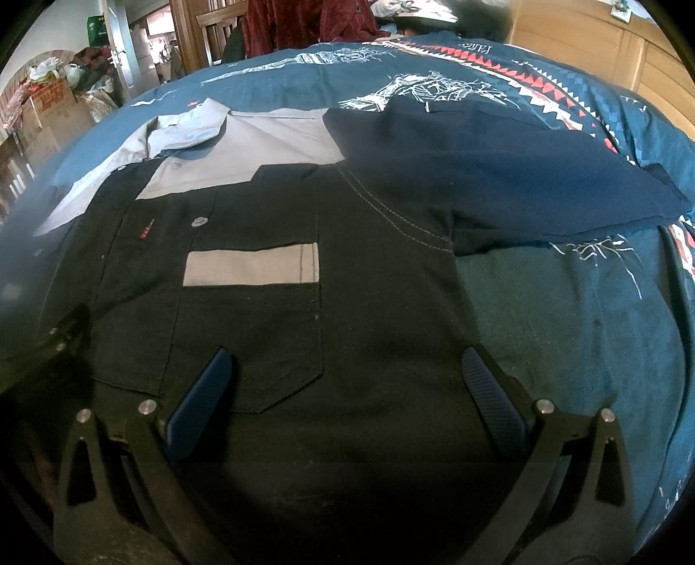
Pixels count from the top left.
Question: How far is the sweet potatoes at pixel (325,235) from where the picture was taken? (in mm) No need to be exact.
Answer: Not visible

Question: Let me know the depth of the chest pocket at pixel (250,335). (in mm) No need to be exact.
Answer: 112

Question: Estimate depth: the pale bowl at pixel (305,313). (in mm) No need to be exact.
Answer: Not in the image

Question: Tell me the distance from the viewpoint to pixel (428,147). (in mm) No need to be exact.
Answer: 180

